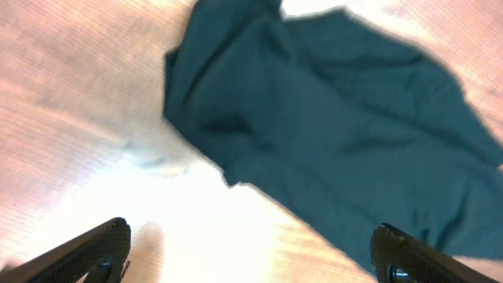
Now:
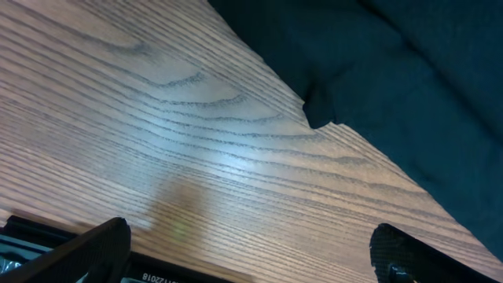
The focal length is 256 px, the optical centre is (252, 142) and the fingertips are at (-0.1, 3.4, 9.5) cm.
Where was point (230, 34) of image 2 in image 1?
[182, 138]
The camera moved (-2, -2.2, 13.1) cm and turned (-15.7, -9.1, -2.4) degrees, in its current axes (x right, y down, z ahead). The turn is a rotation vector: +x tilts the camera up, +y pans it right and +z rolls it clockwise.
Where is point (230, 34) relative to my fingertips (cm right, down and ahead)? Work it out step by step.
Match in image 1: (182, 138)
Lens distortion: small
Corrected for the turn = (182, 138) rotated by (15.7, 9.1, 2.4) degrees = (224, 65)
Disparity in y = 65 - 34 = 31 px
Pixels from centre = 65 - 142 = -77 px
Depth = (focal length × move down - pixels from centre × move ahead) / disparity = (256 × (-2.2) - (-77) × 13.1) / 31 = (-563.2 - (-1008.7)) / 31 = 445.5 / 31 = 14.4 cm
Right of the camera = (x - centre x) × depth / focal length = (230 - 252) × 14.4 / 256 = -1.2 cm
Down from the camera = (y - centre y) × depth / focal length = (34 - 142) × 14.4 / 256 = -6.1 cm
Offset = (right, down, depth) - fingertips = (-1.2, -6.1, 14.4) - (-0.1, 3.4, 9.5) = (-1.1, -9.5, 4.9) cm
Between the fingers? no
